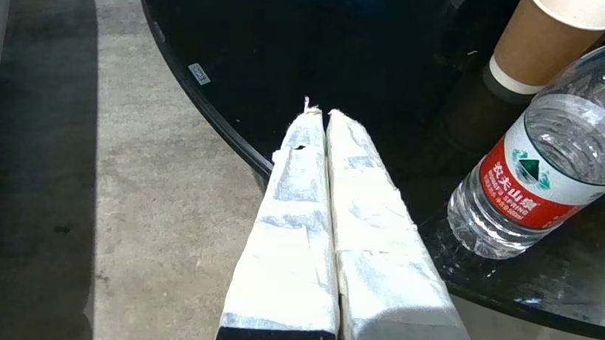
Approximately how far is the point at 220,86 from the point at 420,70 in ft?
0.650

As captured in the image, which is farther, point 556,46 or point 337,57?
point 337,57

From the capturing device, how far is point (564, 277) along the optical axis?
1.230 feet

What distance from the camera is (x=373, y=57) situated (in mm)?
472

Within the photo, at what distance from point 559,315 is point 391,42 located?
0.286m

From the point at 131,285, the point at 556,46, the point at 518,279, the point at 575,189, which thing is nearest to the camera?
the point at 575,189

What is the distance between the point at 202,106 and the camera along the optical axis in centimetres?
40.8

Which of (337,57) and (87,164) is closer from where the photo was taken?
(337,57)

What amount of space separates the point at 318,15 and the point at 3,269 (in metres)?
0.619

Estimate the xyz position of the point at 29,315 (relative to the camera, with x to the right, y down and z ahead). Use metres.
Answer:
(-0.408, 0.217, 0.694)

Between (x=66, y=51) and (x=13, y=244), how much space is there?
0.434 meters

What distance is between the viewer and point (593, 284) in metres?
0.376

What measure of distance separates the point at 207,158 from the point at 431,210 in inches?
22.45

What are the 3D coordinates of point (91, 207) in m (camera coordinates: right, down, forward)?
(-0.362, 0.065, 0.797)

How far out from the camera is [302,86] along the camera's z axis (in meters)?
0.436

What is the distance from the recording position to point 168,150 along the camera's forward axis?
880mm

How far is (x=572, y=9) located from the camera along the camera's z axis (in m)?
0.424

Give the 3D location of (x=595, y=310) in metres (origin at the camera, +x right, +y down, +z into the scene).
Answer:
(0.214, 0.103, 0.365)

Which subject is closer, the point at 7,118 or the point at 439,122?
the point at 439,122

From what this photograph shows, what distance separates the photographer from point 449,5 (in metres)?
0.537

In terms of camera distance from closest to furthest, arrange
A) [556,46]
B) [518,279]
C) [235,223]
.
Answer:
[518,279], [556,46], [235,223]

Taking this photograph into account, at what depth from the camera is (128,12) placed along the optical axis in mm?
1053

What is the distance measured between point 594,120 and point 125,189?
74.1 cm
